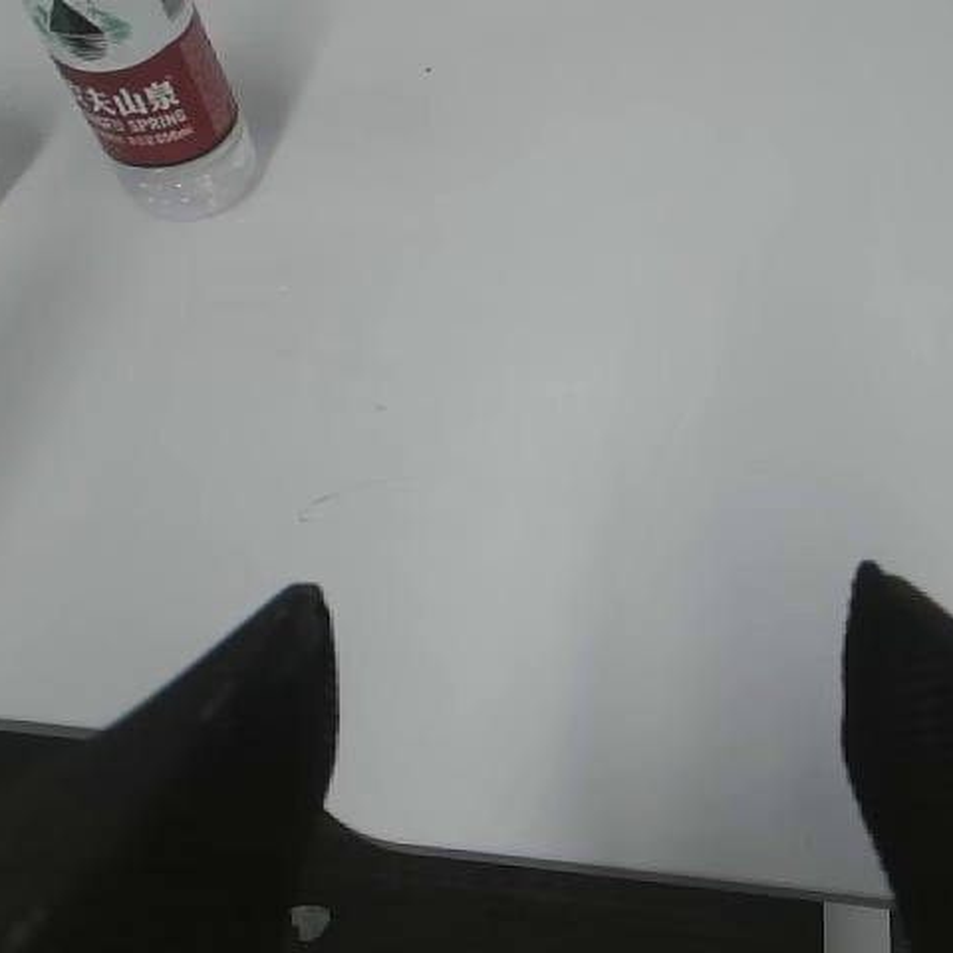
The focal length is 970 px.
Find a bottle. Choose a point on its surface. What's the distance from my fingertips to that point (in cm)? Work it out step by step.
Where the fingertips would meet: at (588, 645), depth: about 12.1 cm
Bottle: at (145, 110), depth: about 40.6 cm
Forward = object depth - fingertip depth = 40.6 - 12.1 = 28.5 cm
Right of the fingertips: about -18.5 cm
Down from the fingertips: about -16.2 cm
Straight-line distance = sqrt(forward^2 + right^2 + down^2) = sqrt(28.5^2 + (-18.5)^2 + (-16.2)^2) = 37.6 cm
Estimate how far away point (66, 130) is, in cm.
49.8
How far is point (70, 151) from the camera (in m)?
0.488
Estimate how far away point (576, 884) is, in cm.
30.0
